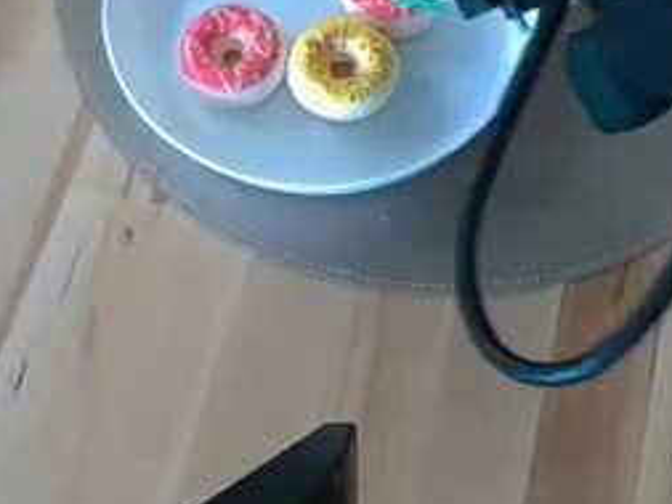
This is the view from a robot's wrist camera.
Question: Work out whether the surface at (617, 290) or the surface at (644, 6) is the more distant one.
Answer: surface at (617, 290)

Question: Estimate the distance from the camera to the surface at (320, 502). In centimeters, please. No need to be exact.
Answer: 8

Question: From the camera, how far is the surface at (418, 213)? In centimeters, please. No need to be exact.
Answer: 39

